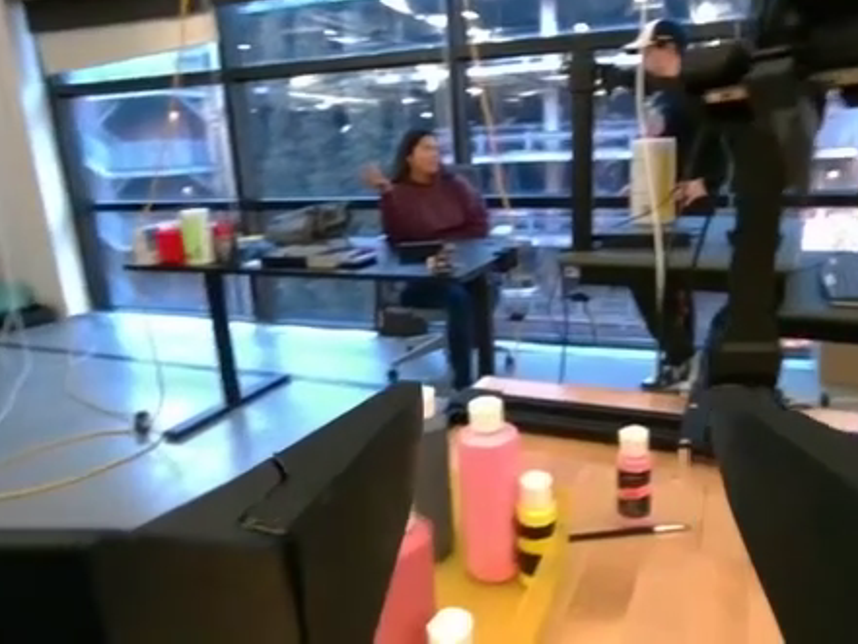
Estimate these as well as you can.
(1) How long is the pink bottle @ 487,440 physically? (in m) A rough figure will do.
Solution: I make the pink bottle @ 487,440 about 0.17 m.
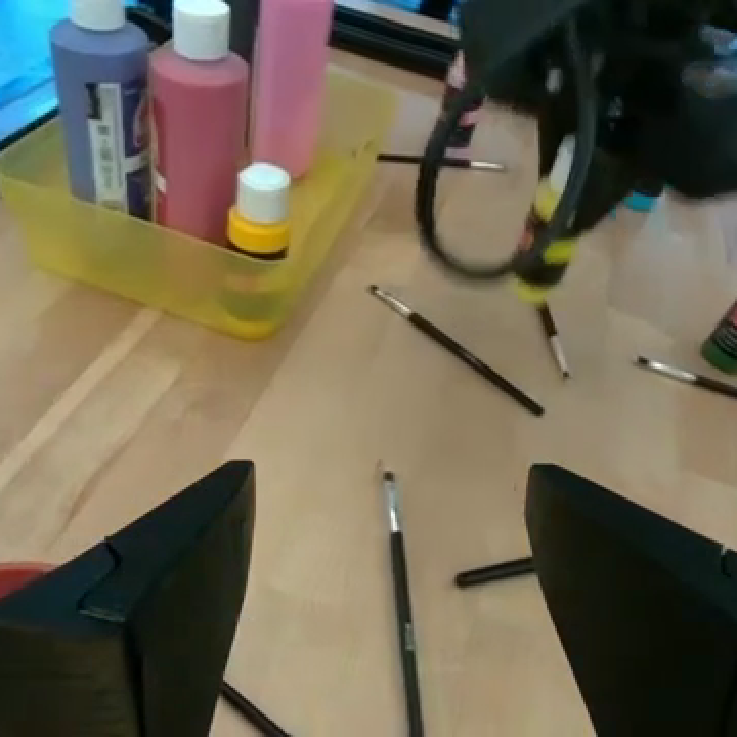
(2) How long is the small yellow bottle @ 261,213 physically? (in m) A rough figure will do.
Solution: I make the small yellow bottle @ 261,213 about 0.10 m.
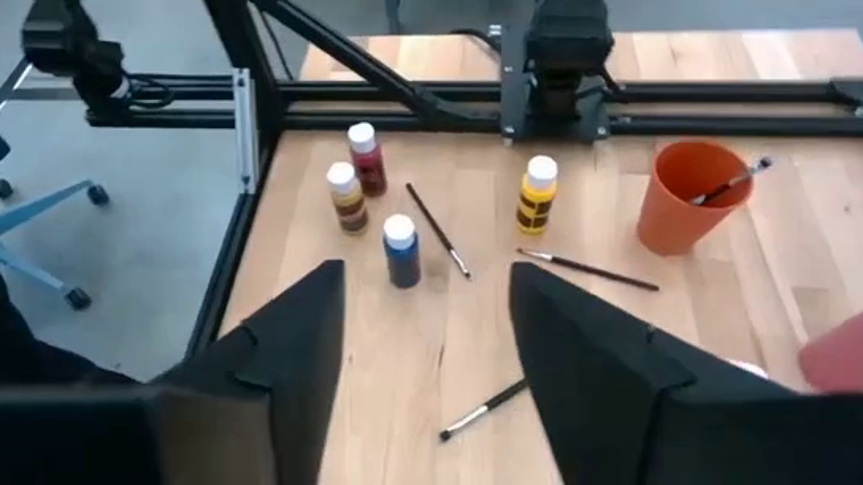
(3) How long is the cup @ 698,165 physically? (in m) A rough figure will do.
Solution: I make the cup @ 698,165 about 0.11 m.
